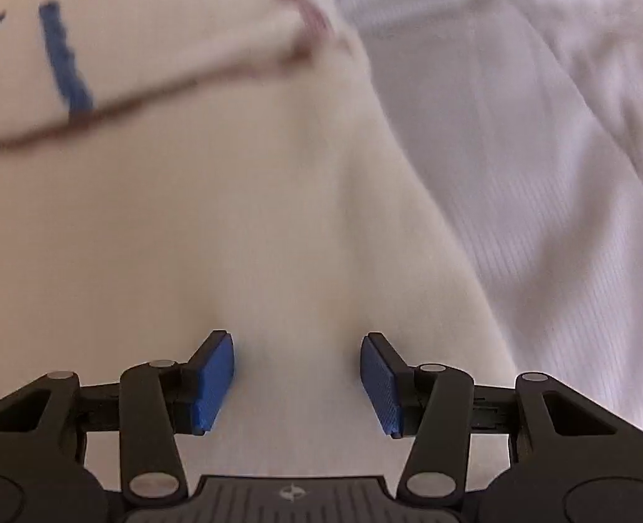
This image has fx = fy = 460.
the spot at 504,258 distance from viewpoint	17.4 cm.
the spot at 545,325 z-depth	16.1 cm.
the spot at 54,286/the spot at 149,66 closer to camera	The spot at 54,286.
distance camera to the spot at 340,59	20.5 cm.
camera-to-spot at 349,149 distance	17.7 cm.
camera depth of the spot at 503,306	16.5 cm.
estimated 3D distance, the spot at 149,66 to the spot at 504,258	19.2 cm.
